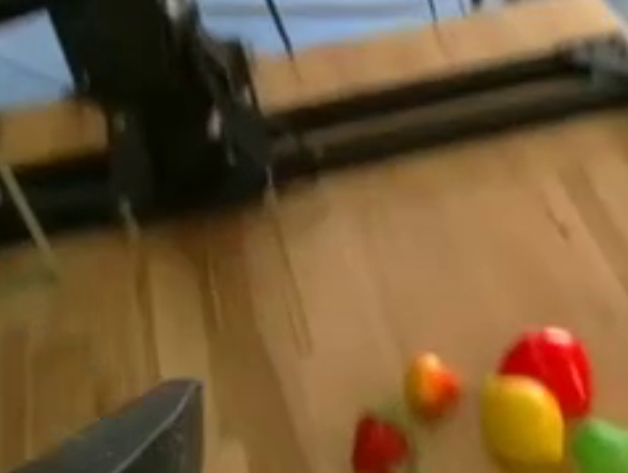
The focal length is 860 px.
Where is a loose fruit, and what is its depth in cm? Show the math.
Position in the image: (523, 432)
Edge pixels: (523, 376), (523, 471)
Size in pixels = 471 - 376 = 95 px
True size ≈ 5.2 cm
Depth = focal length * true size / size in pixels = 860 * 5.2 / 95 = 47.1 cm
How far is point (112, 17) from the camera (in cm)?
55.9
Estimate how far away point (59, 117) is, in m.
0.749
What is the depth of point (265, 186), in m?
0.658
